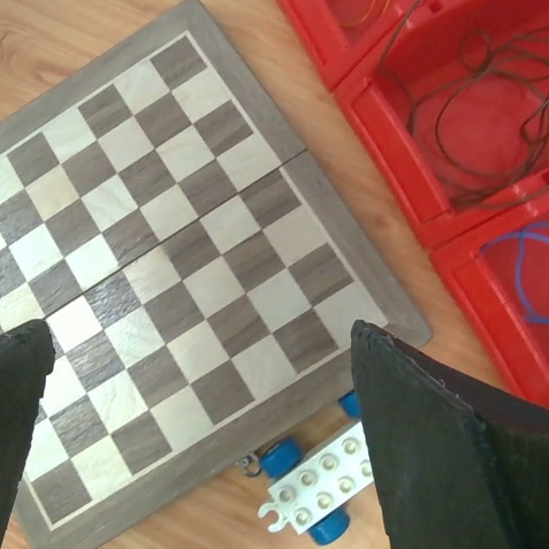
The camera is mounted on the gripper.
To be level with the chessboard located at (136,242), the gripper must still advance fourteen centimetres.
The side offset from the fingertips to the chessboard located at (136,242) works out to five centimetres to the left.
